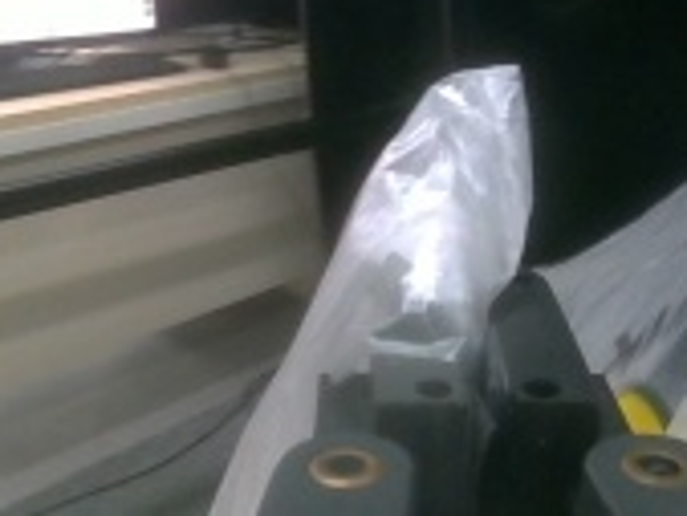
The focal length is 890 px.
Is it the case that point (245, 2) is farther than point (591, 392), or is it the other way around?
point (245, 2)

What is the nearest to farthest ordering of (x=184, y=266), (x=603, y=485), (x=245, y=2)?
(x=603, y=485) < (x=184, y=266) < (x=245, y=2)

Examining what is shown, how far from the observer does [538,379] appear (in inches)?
3.35

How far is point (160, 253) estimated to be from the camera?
5.761 feet

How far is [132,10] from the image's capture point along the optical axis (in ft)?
6.13

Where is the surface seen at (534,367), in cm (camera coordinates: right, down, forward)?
(1.9, 1.1, 8.7)

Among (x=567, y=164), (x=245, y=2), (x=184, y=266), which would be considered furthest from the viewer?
(x=245, y=2)

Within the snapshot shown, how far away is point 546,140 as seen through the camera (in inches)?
59.19

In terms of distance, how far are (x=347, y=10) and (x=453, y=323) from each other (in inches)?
58.50

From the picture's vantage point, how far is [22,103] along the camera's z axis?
152.9 cm

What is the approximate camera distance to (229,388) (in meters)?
2.08

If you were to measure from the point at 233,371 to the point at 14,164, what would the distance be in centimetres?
81.7

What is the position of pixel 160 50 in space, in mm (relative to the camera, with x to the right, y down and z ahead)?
(-396, -450, 1935)

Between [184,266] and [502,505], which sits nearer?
[502,505]

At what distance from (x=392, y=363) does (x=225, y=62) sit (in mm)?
1820

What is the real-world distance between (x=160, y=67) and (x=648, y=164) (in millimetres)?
965

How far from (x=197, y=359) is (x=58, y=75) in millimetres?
715

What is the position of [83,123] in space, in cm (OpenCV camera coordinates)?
(-44.1, -22.7, 151.3)

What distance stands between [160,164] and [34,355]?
597mm

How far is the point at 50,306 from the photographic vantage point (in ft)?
5.31

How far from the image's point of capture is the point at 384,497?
0.07 m

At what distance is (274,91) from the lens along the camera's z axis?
179.3 cm
